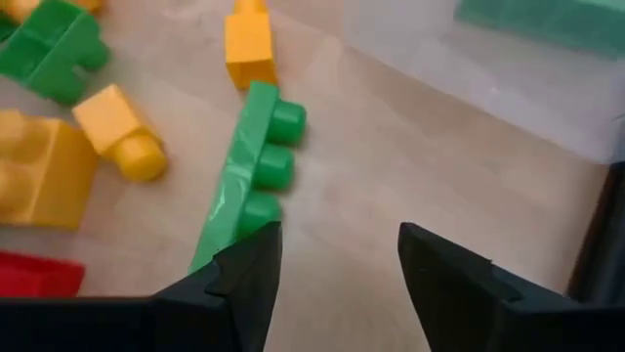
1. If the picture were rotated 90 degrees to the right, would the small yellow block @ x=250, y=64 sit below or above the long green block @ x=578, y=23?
above
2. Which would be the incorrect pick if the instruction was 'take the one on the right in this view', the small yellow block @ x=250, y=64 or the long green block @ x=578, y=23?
the small yellow block
